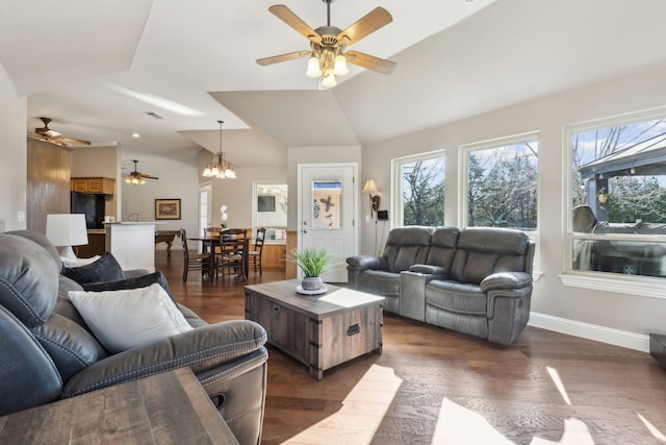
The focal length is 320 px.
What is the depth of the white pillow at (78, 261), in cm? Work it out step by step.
Opposite edges: (60, 259), (100, 258)
True size ~ 31.3 cm
Size in the image = sqrt((100 - 60)**2 + (259 - 258)**2) = 40 px
Distance from the camera = focal length * true size / size in the image = 320 * 31.3 / 40 = 250.4 cm
